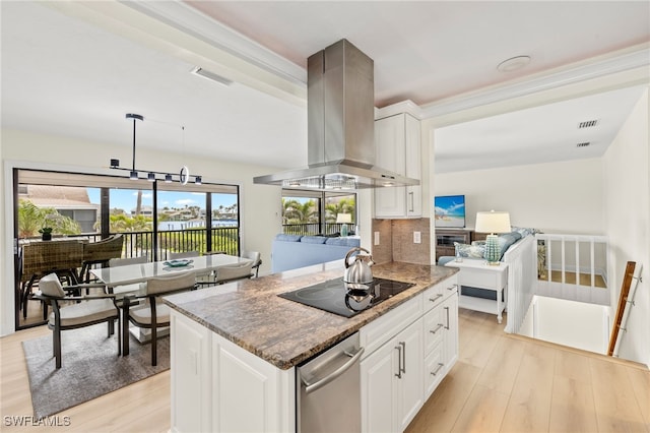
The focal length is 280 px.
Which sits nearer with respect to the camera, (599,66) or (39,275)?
(599,66)

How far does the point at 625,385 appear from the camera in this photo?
2.10 metres

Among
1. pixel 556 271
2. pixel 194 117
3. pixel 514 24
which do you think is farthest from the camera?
pixel 556 271

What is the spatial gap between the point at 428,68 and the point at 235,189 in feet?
15.8

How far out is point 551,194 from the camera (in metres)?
6.40

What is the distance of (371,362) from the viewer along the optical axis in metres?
1.36

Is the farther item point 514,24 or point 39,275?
point 39,275

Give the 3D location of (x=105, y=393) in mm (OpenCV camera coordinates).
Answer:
(-1743, 1405, 2195)

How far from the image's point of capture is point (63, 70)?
2.07 m

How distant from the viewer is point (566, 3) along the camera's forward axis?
4.66 ft

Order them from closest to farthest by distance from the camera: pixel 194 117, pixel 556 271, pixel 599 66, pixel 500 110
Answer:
pixel 599 66 < pixel 500 110 < pixel 194 117 < pixel 556 271

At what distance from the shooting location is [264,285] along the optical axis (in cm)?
199

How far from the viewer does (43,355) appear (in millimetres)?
2779

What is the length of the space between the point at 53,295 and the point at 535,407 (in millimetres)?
3920

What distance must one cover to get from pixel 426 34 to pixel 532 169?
21.9ft

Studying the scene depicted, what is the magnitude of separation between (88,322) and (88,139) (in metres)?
2.73

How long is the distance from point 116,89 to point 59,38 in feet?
2.36

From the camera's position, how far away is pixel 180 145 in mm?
4359

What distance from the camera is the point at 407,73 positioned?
2.11m

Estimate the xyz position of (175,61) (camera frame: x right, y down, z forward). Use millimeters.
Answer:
(-1086, -1123, 2008)

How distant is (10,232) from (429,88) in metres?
5.07

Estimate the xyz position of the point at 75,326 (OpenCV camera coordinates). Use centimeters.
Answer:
(-228, 101, 254)

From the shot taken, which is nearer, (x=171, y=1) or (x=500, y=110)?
(x=171, y=1)
